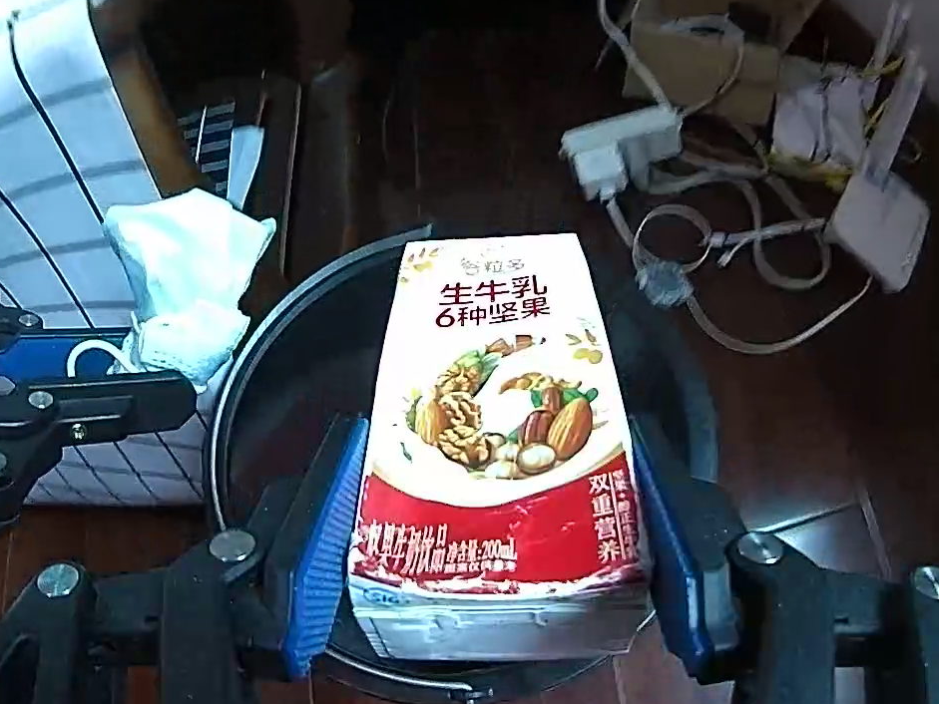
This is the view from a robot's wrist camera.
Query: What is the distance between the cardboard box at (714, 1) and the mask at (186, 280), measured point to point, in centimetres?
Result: Approx. 90 cm
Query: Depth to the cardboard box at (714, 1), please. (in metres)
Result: Approx. 0.83 m
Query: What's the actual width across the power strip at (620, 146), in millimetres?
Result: Approx. 85 mm
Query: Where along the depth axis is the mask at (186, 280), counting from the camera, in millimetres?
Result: Approx. 162 mm
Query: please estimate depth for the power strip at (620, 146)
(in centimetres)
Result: Approx. 66 cm
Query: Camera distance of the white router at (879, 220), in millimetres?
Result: Approx. 575 mm
